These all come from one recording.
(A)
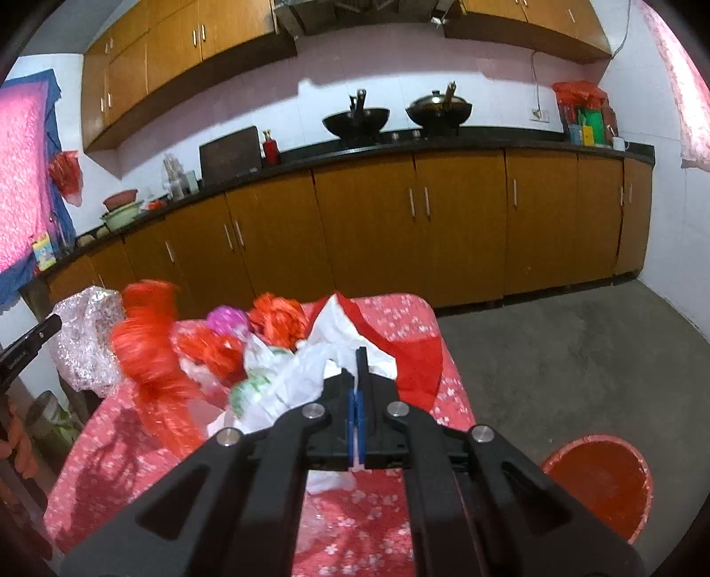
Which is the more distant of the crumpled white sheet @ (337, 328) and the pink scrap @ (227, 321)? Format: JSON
{"answer": "pink scrap"}
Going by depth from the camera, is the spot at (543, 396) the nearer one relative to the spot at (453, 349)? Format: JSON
{"answer": true}
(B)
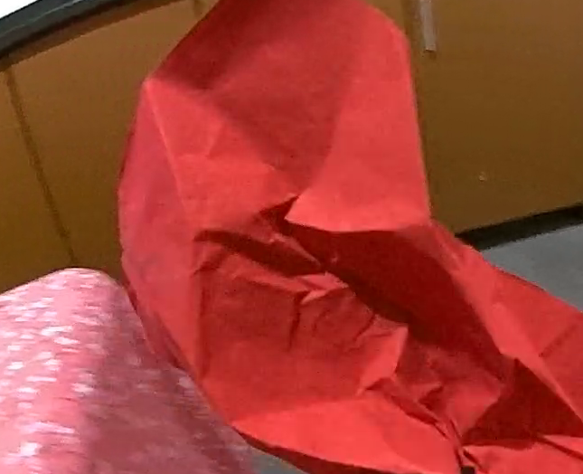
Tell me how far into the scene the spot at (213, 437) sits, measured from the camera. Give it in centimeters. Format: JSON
{"answer_cm": 55.2}
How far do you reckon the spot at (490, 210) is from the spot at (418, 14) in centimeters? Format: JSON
{"answer_cm": 47.2}
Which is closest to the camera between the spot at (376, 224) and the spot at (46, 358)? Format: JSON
{"answer": "spot at (376, 224)"}
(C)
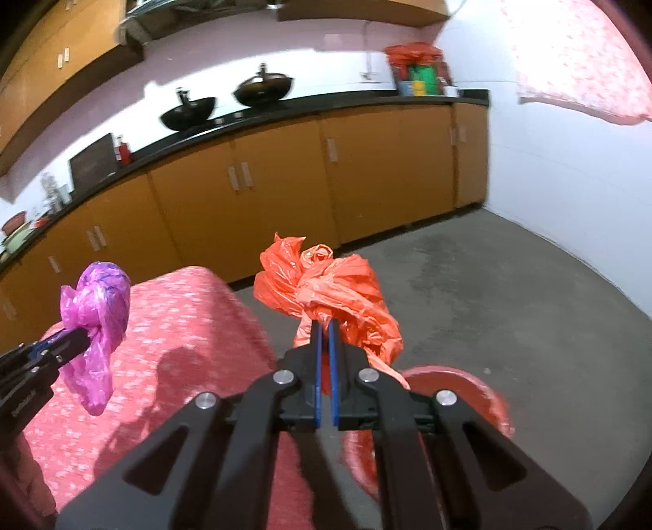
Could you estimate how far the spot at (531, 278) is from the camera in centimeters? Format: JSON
{"answer_cm": 87.8}
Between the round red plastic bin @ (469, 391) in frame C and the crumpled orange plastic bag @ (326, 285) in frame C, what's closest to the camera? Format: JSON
{"answer": "crumpled orange plastic bag"}
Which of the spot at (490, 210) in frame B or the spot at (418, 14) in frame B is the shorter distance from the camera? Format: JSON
{"answer": "spot at (418, 14) in frame B"}
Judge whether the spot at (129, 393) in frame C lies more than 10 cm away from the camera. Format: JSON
{"answer": true}
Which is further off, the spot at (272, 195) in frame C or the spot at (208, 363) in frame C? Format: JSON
{"answer": "spot at (272, 195) in frame C"}
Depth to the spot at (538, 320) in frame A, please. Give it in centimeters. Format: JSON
{"answer_cm": 102.6}
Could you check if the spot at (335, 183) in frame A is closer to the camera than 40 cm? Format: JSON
{"answer": false}
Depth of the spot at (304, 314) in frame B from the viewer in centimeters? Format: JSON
{"answer_cm": 11.4}
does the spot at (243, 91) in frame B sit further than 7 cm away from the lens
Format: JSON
{"answer": true}
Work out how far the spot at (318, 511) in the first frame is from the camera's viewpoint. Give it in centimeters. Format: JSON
{"answer_cm": 16.5}
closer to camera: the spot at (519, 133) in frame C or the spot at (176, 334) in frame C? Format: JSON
{"answer": "spot at (176, 334) in frame C"}
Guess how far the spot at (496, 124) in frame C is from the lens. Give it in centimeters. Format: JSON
{"answer_cm": 112.3}
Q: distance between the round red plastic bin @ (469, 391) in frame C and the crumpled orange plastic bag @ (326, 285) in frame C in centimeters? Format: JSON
{"answer_cm": 42.5}
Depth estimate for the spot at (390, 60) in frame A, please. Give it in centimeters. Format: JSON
{"answer_cm": 111.7}
